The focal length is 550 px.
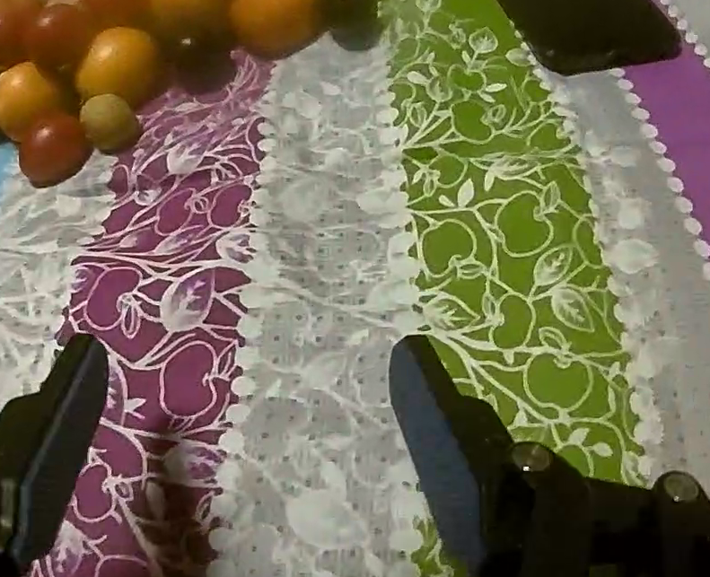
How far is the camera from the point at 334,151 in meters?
0.190

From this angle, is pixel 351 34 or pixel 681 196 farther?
pixel 351 34

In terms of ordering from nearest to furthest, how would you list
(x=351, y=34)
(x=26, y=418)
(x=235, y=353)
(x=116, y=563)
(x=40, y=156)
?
(x=26, y=418), (x=116, y=563), (x=235, y=353), (x=40, y=156), (x=351, y=34)

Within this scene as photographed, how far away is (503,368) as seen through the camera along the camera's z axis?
0.145 m

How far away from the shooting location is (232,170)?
188 mm

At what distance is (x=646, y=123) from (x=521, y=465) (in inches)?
6.19

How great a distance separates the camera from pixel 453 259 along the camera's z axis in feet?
0.538

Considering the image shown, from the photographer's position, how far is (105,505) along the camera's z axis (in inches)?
5.09

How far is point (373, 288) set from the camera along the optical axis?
16.3 centimetres

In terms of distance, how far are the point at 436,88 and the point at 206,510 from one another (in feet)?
0.535

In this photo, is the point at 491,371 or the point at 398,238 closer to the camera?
the point at 491,371

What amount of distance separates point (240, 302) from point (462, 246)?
69 mm

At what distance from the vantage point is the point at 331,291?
0.163 metres

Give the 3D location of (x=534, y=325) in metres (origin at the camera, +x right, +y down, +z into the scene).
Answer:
(0.050, 0.011, 0.149)

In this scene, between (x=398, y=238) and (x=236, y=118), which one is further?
(x=236, y=118)

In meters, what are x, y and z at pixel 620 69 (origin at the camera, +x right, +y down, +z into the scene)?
(0.116, -0.085, 0.199)

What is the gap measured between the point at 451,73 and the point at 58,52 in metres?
0.162

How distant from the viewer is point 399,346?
12.0 cm

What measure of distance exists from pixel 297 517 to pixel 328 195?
10.2 centimetres

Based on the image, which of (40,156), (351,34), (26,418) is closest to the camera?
(26,418)

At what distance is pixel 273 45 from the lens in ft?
0.714

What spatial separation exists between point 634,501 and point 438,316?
8.6 centimetres

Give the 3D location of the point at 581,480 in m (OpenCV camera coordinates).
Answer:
(0.037, 0.031, 0.079)
